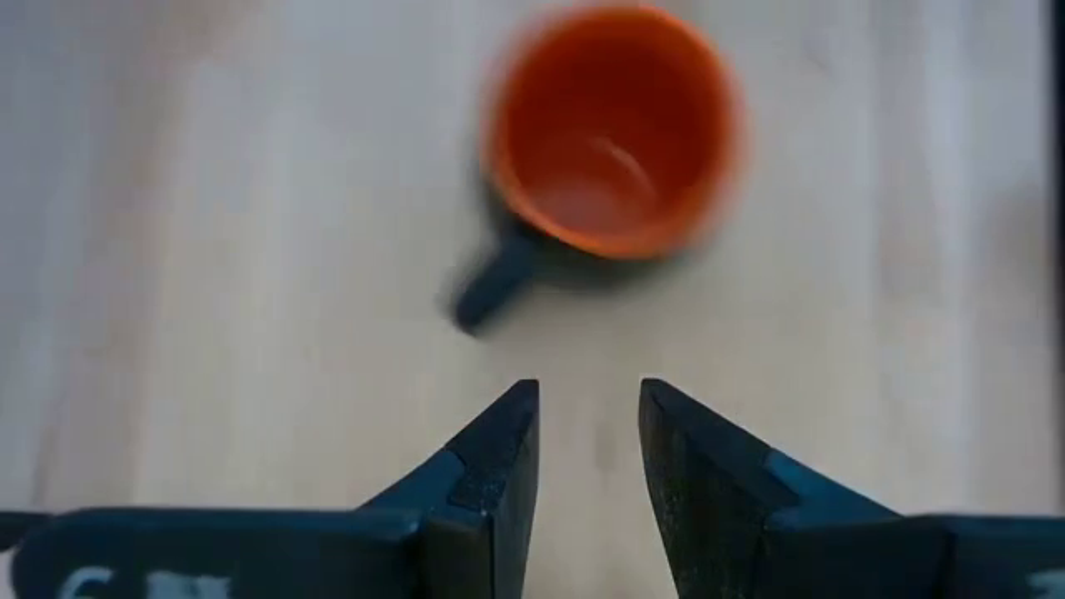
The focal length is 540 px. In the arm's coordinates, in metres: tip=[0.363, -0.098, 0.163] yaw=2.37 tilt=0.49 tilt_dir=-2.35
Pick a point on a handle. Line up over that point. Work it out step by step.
Handle: at (505, 275)
Going straight down, the gripper lands at: (557, 390)
Gap right in the picture ≈ -0.027 m
Gap up in the picture ≈ 0.060 m
Picture right, in the arm's axes = (cos(yaw), sin(yaw)) = (cos(2.37), sin(2.37)) = (-0.717, 0.697)
Picture up, in the arm's axes = (-sin(yaw), cos(yaw)) = (-0.697, -0.717)
Move = gap right × picture right + gap up × picture up = -0.027 × (-0.717, 0.697) + 0.060 × (-0.697, -0.717) = (-0.022, -0.062) m
New position = tip + move = (0.363, -0.098) + (-0.022, -0.062) = (0.341, -0.160) m
Length of the move = √((-0.022)² + (-0.062)²) = 0.066 m
Already lined up (within 0.02 m)? 0.066 ≥ 0.02, so no
